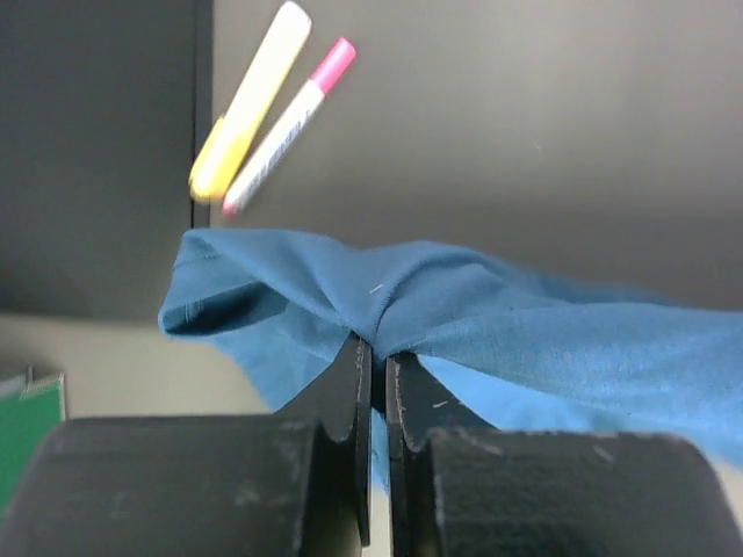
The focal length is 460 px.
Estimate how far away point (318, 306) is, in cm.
13.9
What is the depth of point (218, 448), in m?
0.033
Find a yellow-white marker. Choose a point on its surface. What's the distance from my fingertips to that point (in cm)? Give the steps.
Where the fingertips would meet: at (380, 337), depth ≈ 14.9 cm
Yellow-white marker: at (217, 163), depth ≈ 26.4 cm
Ahead = object depth − fingertip depth = 26.4 − 14.9 = 11.5 cm
Right of the fingertips ≈ -9.4 cm
Down from the fingertips ≈ -8.7 cm
Straight-line distance = √(ahead² + right² + down²) = √(11.5² + (-9.4)² + (-8.7)²) = 17.2 cm
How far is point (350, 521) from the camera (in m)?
0.065
